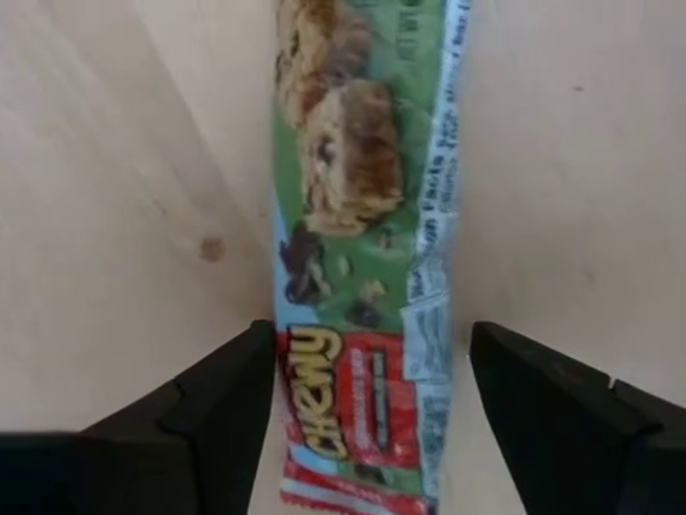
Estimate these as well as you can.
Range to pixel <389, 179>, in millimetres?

Approx. 86 mm

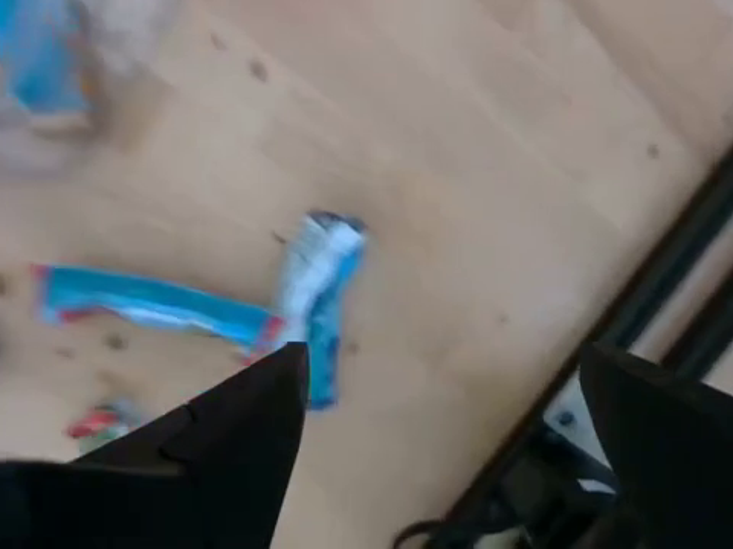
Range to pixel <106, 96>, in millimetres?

Approx. 280 mm

